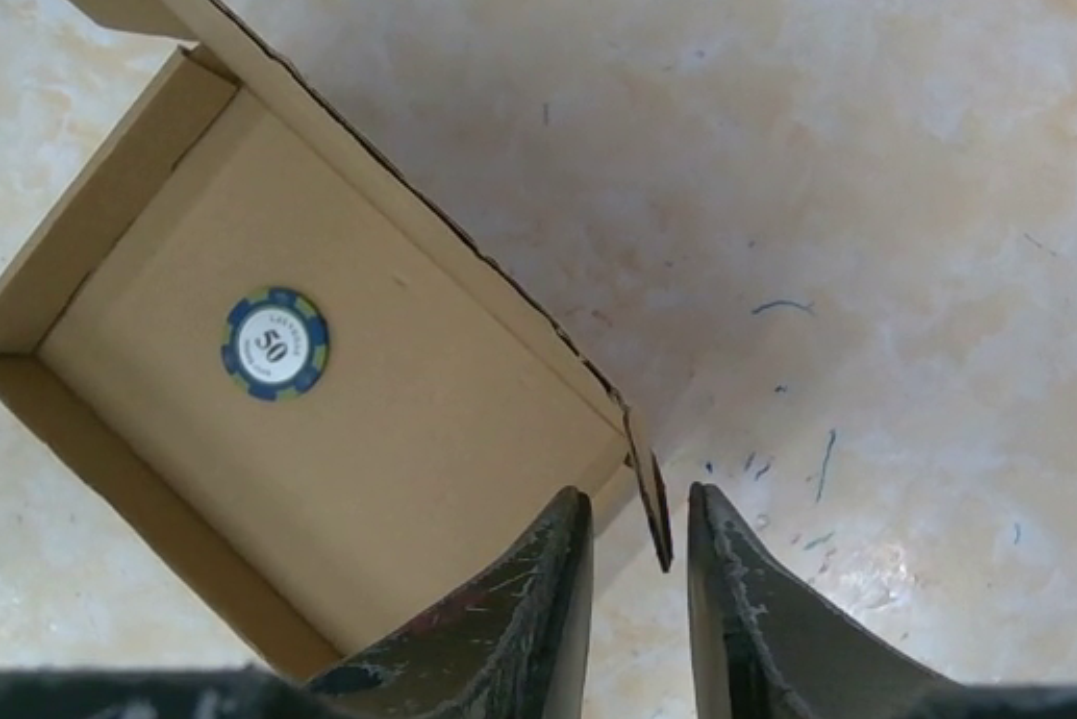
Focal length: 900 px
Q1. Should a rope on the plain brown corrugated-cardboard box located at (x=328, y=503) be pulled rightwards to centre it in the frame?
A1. Yes

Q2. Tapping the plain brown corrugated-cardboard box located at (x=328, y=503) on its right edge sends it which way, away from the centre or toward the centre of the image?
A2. Away from the centre

